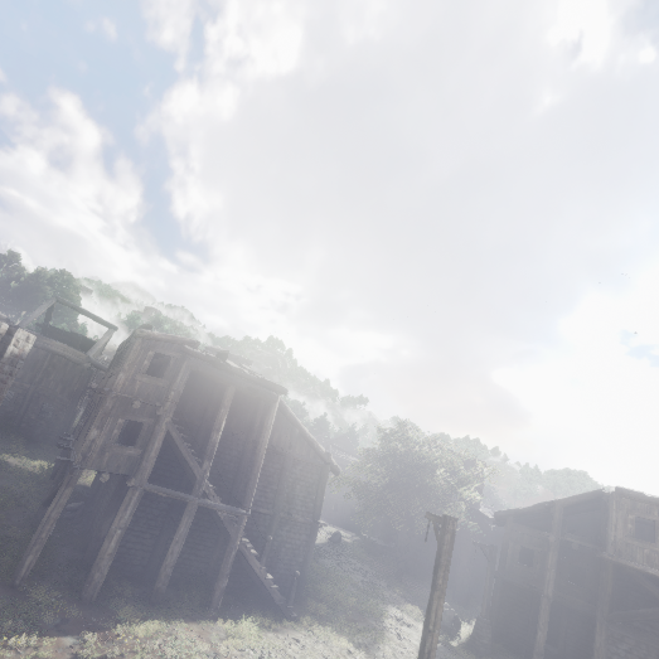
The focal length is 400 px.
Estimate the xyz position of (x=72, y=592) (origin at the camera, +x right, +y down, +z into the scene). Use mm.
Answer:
(-8980, 9163, 13555)

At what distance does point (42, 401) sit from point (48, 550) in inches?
508

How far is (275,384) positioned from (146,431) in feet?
18.2

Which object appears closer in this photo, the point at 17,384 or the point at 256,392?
the point at 256,392

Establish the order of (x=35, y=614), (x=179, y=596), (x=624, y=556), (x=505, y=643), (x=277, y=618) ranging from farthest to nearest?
(x=505, y=643) → (x=624, y=556) → (x=277, y=618) → (x=179, y=596) → (x=35, y=614)

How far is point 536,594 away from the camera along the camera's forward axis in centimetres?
2345

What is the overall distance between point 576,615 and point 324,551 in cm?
1522

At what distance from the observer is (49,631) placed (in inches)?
454

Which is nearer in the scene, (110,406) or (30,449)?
(110,406)

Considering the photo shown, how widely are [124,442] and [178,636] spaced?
33.8 feet

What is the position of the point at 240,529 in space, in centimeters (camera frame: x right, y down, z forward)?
(-385, 845, 1691)

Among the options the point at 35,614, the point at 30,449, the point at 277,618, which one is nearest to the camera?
the point at 35,614

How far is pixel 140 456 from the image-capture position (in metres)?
15.4

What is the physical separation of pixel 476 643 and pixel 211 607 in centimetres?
1463

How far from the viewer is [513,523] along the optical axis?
25177mm

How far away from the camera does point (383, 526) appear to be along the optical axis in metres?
40.9

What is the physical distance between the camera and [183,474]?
18.0m

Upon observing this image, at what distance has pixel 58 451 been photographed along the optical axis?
80.3 feet

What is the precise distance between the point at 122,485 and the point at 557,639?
25237 mm

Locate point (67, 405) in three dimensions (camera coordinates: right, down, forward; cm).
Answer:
(-1729, 499, 2535)

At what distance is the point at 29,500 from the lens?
1821 centimetres

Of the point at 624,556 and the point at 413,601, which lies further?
the point at 413,601

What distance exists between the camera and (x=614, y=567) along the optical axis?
19093 millimetres
